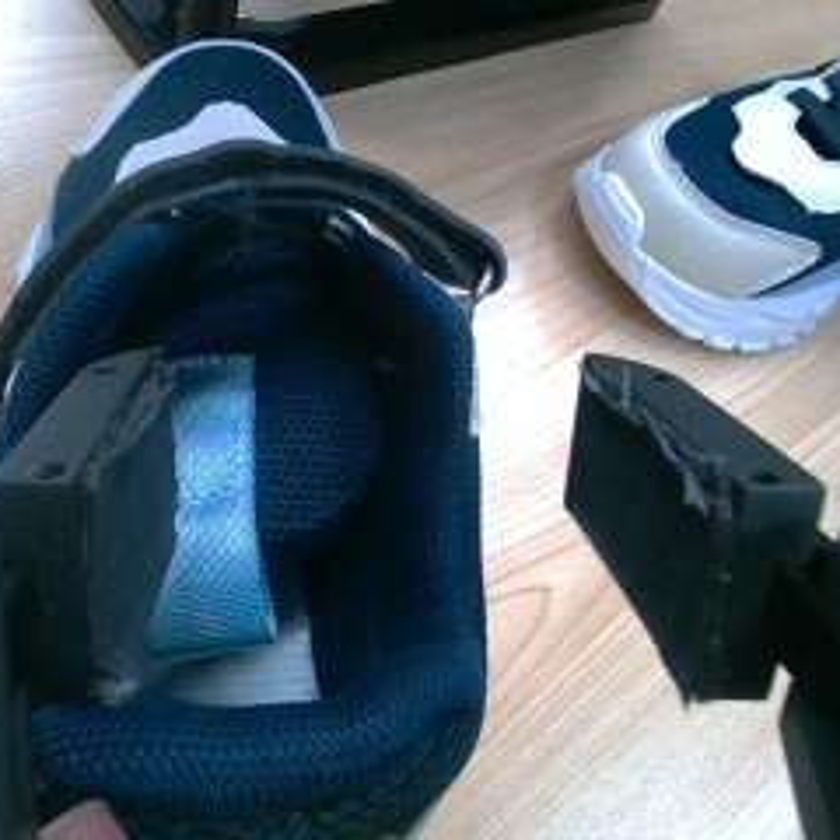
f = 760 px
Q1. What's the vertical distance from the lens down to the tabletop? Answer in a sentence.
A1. The camera is 0.173 m above the tabletop.

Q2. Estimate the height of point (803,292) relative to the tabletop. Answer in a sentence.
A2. Point (803,292) is 0.027 m above the tabletop.

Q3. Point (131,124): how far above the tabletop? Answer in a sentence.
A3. Relative to the tabletop, the height of point (131,124) is 0.045 m.

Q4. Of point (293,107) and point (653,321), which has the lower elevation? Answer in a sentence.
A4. Of point (293,107) and point (653,321), point (653,321) is lower.

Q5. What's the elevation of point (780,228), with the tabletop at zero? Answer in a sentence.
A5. Point (780,228) is 0.042 m above the tabletop.

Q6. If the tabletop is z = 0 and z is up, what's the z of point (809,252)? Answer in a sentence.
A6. Measured up from the tabletop, point (809,252) is at 0.040 m.

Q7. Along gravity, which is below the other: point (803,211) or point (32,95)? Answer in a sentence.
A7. Of point (803,211) and point (32,95), point (32,95) is lower.

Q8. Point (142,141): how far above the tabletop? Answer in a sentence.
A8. Relative to the tabletop, the height of point (142,141) is 0.045 m.

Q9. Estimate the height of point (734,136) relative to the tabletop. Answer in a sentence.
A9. Relative to the tabletop, the height of point (734,136) is 0.047 m.

